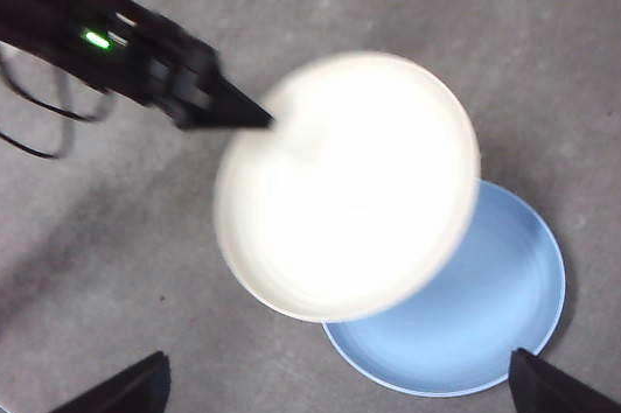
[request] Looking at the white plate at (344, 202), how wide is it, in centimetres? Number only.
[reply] 19.7
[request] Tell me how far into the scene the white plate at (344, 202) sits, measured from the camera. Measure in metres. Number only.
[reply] 0.388
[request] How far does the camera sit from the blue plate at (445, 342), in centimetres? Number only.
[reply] 42.5
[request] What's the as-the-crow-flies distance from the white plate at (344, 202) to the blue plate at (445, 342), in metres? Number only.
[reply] 0.142
